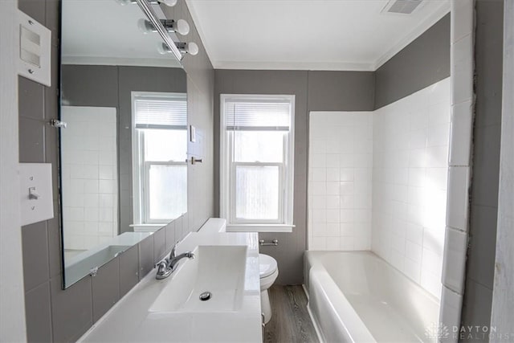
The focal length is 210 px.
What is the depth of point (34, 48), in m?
0.491
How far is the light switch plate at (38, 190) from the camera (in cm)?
49.3
